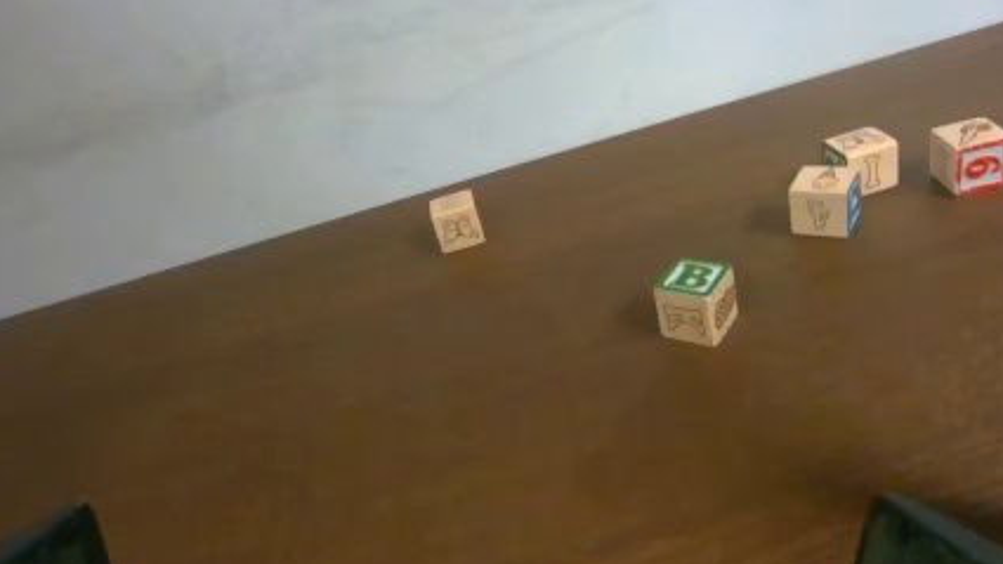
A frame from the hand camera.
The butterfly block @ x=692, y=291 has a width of 3.9 centimeters.
